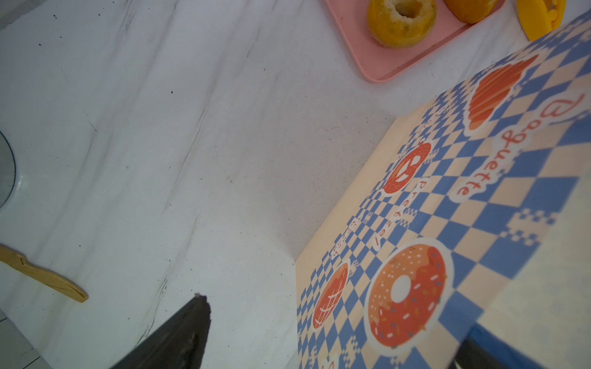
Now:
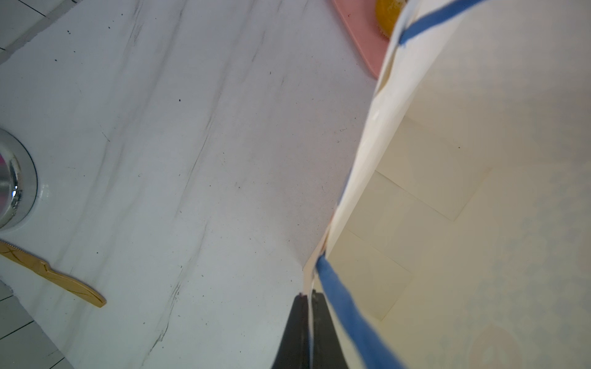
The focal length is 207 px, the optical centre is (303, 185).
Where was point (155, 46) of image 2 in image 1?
[148, 36]
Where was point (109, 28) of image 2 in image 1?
[99, 14]
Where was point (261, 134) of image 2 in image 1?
[254, 129]
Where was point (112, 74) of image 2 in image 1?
[101, 62]
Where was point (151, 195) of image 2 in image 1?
[140, 187]
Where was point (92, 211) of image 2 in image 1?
[75, 203]
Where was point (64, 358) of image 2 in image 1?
[39, 357]
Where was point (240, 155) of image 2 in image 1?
[232, 149]
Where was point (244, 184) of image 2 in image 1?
[236, 179]
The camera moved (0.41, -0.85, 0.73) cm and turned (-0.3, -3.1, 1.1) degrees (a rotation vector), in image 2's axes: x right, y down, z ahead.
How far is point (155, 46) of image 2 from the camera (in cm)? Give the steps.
Match in image 1: (148, 36)
Lens distortion: small, but non-square pixels can throw off triangulation
Estimated depth ≈ 29.2 cm
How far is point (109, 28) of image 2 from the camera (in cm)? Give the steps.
Match in image 1: (99, 14)
Lens distortion: small, but non-square pixels can throw off triangulation
Estimated depth ≈ 28.9 cm
